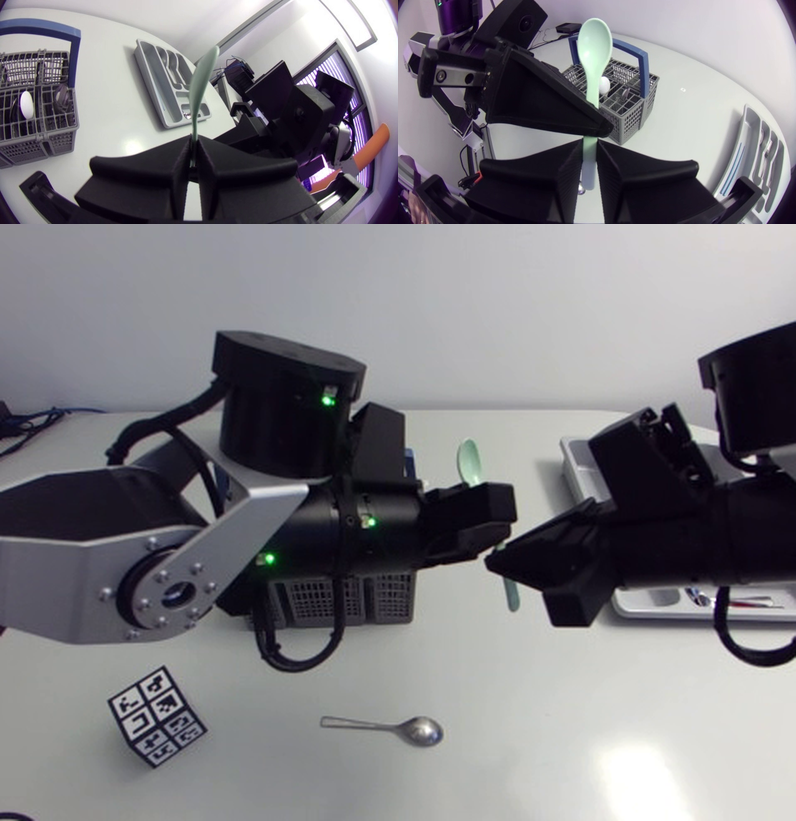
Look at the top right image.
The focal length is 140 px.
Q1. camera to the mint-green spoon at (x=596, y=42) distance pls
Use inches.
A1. About 4.3 inches.

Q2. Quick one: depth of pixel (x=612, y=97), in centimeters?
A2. About 27.9 centimeters.

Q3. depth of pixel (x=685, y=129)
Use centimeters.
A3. About 31.6 centimeters.

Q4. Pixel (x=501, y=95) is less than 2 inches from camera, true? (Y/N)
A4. N.

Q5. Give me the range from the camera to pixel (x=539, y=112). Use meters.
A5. About 0.095 meters.

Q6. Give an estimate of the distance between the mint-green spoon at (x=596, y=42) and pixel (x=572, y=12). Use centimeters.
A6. About 119.7 centimeters.

